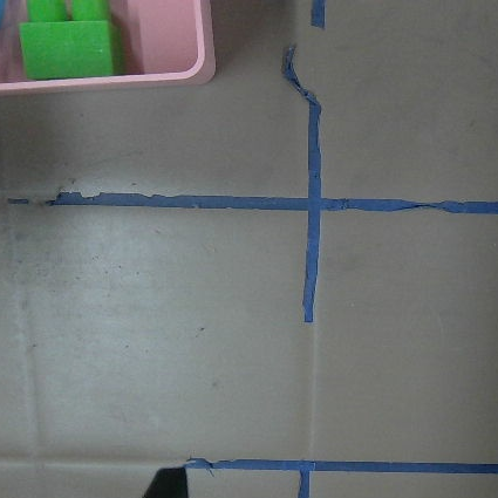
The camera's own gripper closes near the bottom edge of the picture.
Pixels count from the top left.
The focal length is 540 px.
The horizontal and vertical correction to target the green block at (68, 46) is 7.3 inches left and 8.0 inches up.
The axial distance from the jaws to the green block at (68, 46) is 9.6 inches.
